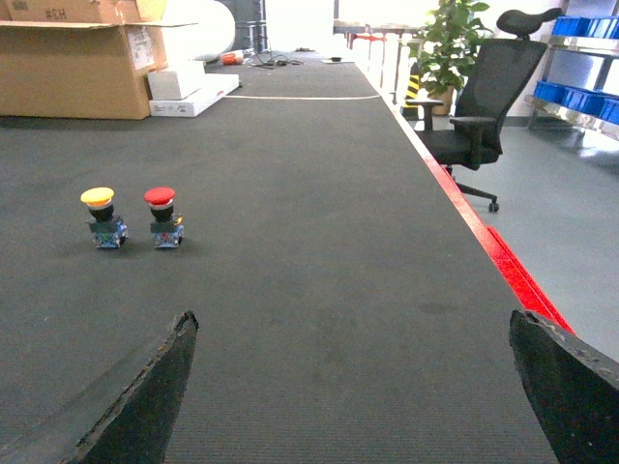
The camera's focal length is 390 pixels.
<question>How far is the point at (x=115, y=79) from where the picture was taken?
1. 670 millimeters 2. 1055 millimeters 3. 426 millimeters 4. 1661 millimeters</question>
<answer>2</answer>
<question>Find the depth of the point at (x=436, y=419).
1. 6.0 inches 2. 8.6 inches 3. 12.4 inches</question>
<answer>3</answer>
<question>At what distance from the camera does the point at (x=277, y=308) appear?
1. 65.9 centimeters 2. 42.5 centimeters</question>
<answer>2</answer>
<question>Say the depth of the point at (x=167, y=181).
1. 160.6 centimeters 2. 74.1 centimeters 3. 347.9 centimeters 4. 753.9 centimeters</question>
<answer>2</answer>
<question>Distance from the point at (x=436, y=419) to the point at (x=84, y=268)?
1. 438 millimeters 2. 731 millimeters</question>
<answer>1</answer>
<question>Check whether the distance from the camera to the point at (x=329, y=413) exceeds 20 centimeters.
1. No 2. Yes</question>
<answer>2</answer>
